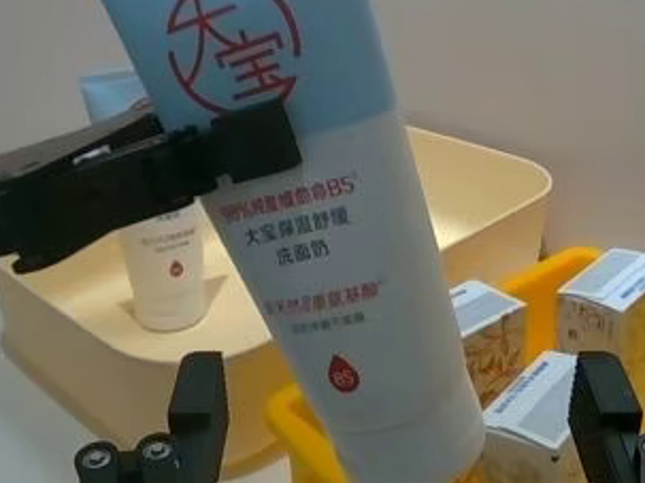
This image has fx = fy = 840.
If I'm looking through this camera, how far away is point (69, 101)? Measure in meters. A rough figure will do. 0.88 meters
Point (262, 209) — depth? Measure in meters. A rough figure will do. 0.22 meters
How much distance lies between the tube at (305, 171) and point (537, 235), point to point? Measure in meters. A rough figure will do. 0.39 meters
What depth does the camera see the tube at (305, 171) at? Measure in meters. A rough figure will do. 0.21 meters
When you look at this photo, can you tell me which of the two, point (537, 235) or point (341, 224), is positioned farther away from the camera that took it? Point (537, 235)
